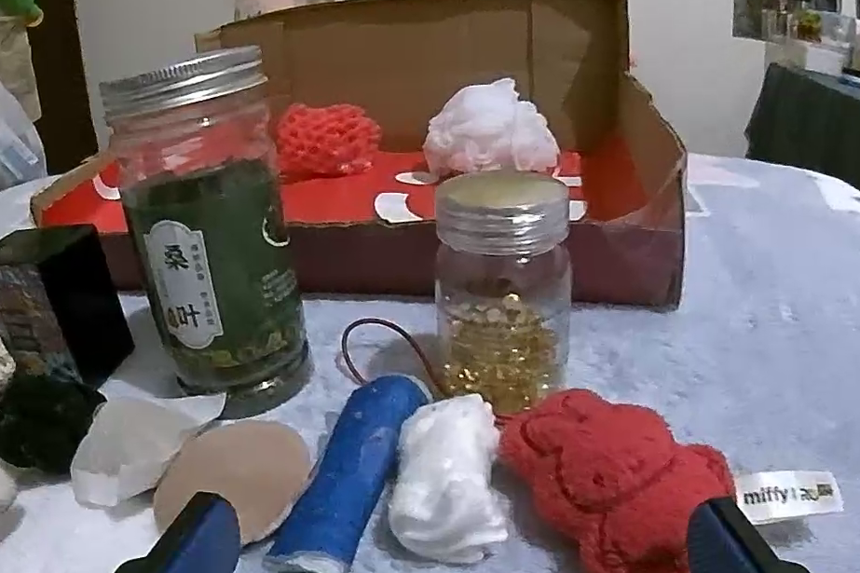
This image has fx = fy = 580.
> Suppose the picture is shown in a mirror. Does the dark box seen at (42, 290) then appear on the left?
no
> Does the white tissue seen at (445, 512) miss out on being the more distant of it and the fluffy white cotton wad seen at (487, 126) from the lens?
yes
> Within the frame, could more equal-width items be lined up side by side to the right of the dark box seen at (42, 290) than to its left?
yes
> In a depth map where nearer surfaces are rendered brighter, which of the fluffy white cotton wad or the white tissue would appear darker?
the fluffy white cotton wad
